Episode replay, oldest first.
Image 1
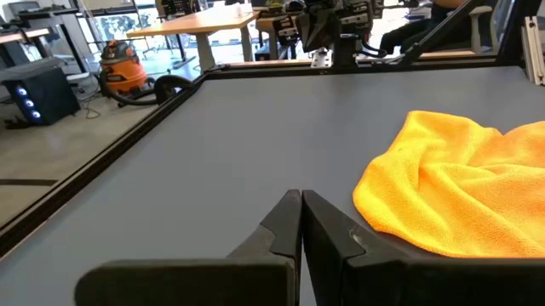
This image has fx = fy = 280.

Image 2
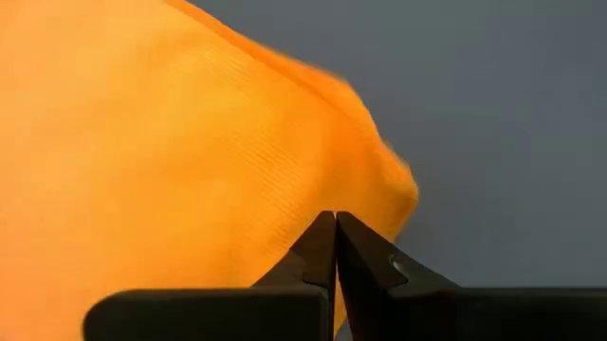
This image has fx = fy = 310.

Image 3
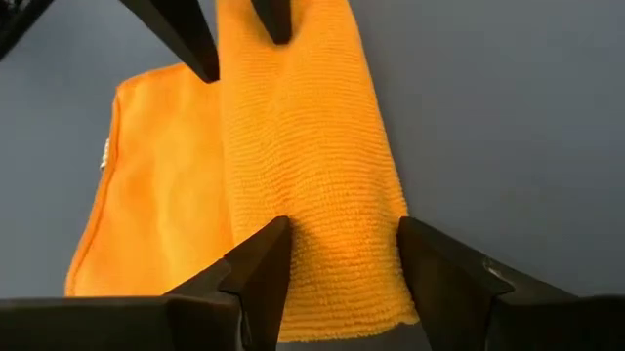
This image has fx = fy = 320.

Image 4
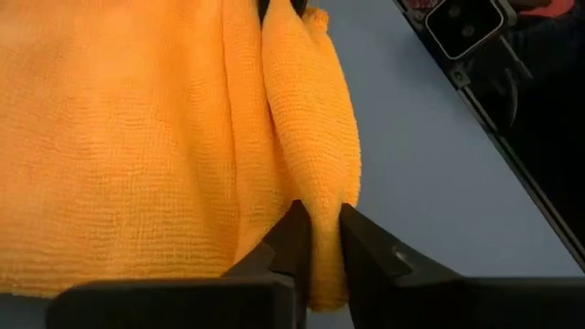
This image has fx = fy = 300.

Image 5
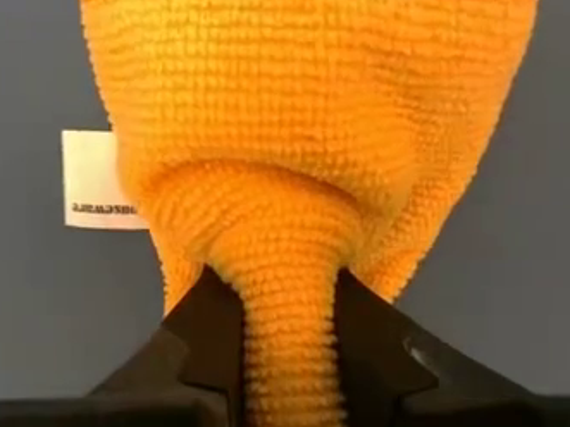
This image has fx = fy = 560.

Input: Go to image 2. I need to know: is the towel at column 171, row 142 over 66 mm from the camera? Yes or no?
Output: Yes
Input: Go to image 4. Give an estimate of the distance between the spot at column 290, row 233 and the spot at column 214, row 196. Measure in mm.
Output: 53 mm
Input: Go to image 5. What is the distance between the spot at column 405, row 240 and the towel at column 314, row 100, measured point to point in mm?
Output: 35 mm
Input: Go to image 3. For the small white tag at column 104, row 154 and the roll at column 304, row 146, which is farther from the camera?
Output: The small white tag
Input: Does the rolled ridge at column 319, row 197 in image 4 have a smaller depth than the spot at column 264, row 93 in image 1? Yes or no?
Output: Yes
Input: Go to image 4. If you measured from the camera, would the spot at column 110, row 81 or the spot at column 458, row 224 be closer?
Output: The spot at column 110, row 81
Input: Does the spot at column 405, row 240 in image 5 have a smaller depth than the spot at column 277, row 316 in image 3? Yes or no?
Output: No
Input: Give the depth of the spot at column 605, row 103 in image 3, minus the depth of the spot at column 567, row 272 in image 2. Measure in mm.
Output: -37 mm
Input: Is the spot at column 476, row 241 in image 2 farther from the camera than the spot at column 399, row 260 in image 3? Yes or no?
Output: Yes
